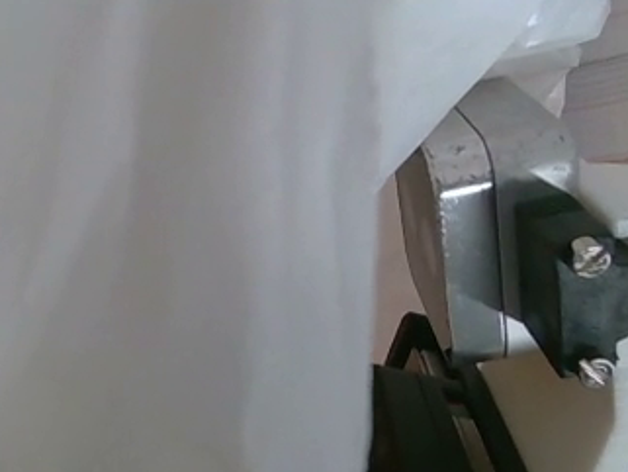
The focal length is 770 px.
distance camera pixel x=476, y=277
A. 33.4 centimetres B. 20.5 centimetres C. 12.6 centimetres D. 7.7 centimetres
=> C
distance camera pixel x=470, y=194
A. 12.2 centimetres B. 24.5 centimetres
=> A
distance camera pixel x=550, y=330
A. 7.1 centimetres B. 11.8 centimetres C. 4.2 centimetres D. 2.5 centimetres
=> B
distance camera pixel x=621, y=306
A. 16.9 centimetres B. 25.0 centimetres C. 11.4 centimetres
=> C
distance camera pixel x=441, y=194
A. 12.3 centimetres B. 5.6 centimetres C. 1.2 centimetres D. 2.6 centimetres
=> A
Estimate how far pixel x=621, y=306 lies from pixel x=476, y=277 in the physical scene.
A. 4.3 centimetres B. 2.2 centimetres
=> B
